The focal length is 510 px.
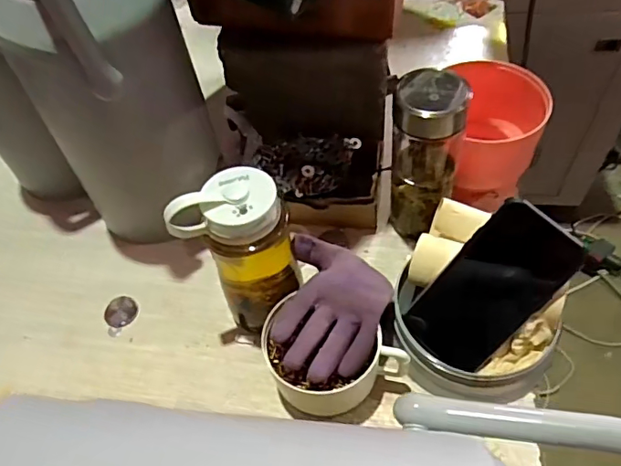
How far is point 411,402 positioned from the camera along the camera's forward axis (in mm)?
315

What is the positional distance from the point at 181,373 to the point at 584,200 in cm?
127.2

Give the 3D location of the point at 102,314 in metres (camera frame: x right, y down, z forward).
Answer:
(-0.240, 0.095, 0.592)

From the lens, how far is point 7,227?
671mm

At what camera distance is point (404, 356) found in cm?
45.9

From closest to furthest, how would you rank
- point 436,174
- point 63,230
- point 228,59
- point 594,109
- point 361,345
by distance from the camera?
1. point 361,345
2. point 436,174
3. point 228,59
4. point 63,230
5. point 594,109

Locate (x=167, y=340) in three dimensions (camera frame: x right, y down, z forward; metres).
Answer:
(-0.157, 0.118, 0.563)

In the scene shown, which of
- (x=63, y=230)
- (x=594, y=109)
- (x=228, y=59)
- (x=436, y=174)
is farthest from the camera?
(x=594, y=109)

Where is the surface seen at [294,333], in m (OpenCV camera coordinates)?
(-0.015, 0.093, 0.471)

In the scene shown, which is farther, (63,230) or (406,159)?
(63,230)

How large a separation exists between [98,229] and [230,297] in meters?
0.240

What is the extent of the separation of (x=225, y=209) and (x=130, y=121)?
0.624 feet

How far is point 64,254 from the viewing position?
0.645 m

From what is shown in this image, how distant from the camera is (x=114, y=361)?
559mm

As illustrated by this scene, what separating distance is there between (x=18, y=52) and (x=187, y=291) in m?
0.292

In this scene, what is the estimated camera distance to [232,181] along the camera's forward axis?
43.6 centimetres

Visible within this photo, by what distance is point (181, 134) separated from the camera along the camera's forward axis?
555 millimetres

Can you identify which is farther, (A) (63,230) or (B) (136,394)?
(A) (63,230)

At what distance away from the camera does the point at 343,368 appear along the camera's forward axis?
1.529ft

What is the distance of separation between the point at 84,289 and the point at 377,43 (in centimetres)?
44.2

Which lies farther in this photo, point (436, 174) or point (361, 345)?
point (436, 174)

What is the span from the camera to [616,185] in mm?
1489

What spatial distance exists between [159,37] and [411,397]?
38.0 cm
